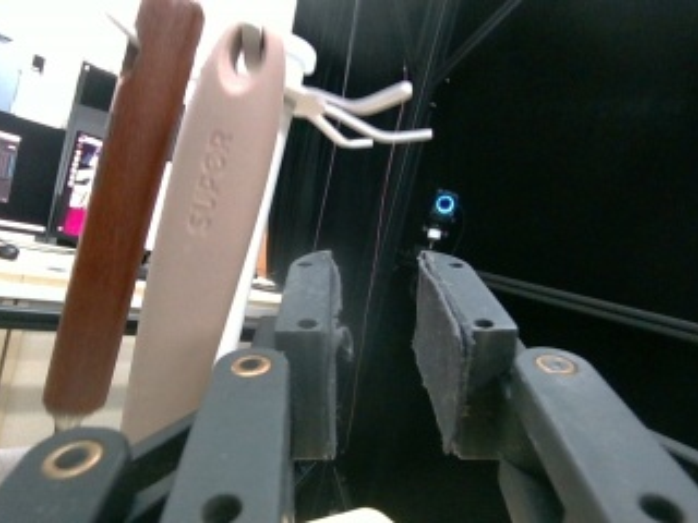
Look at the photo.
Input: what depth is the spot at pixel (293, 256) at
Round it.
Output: 2.0 m.
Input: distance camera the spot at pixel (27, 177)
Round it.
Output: 1.4 m.
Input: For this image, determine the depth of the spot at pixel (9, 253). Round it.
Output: 1.2 m.
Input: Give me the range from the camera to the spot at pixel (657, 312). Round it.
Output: 1.0 m.
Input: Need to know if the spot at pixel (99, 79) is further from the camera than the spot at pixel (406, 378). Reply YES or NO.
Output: YES.
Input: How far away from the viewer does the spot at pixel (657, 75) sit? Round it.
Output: 1.1 m.
